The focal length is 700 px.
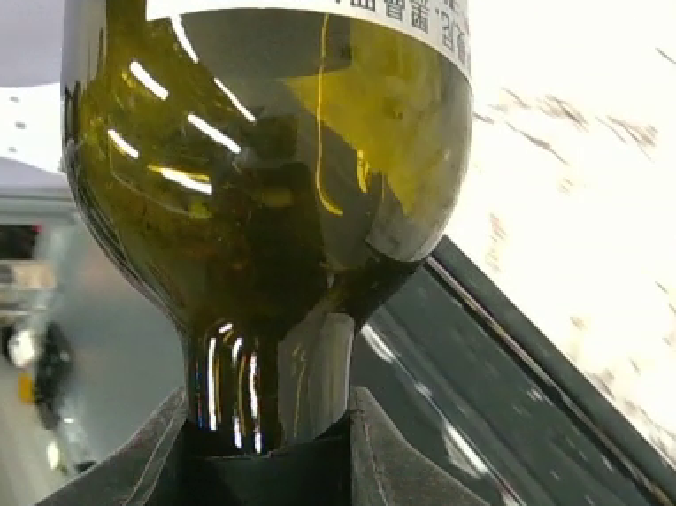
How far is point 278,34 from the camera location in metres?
0.095

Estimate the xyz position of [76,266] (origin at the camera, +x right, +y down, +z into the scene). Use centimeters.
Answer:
(-32.4, 1.7, 84.6)

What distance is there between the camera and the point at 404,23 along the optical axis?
10.3cm

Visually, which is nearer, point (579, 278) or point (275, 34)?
point (275, 34)

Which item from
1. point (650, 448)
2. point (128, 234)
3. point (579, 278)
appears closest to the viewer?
point (128, 234)

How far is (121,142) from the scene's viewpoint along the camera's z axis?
97 mm

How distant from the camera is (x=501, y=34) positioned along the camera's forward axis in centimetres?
41.5

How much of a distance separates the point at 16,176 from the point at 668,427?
0.722 meters

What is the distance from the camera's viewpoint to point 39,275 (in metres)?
0.862

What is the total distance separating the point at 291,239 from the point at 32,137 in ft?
1.423

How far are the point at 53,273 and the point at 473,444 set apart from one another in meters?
0.651

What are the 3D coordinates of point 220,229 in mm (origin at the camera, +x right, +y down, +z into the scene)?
(-17, -3, 98)

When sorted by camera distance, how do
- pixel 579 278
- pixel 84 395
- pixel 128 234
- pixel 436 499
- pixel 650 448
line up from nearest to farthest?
pixel 436 499 < pixel 128 234 < pixel 650 448 < pixel 579 278 < pixel 84 395

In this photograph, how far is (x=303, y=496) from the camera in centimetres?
10.2

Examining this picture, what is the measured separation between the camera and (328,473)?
106 mm

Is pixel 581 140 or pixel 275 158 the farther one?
pixel 581 140

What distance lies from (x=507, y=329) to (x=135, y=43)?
0.347m

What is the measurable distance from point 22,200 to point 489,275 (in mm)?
607

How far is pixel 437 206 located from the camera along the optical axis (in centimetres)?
11.2

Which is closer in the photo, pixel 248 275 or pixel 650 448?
pixel 248 275

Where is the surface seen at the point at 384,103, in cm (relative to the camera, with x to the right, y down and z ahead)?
(0.6, -2.1, 10.0)

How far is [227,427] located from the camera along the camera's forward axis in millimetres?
108
